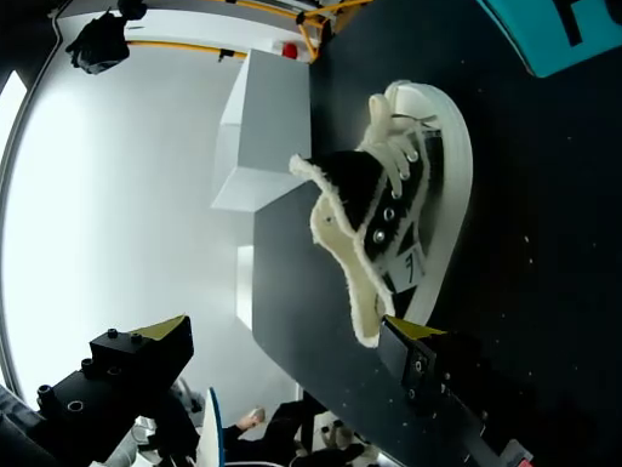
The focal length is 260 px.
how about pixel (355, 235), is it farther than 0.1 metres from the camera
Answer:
Yes.
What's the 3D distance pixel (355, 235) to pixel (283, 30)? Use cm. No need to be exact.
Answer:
226 centimetres.
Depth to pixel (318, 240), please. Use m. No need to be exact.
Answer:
0.25 metres.
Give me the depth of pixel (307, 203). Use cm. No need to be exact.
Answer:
48 centimetres.
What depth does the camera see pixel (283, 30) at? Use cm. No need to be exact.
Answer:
165 centimetres.
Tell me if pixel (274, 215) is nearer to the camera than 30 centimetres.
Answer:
No.
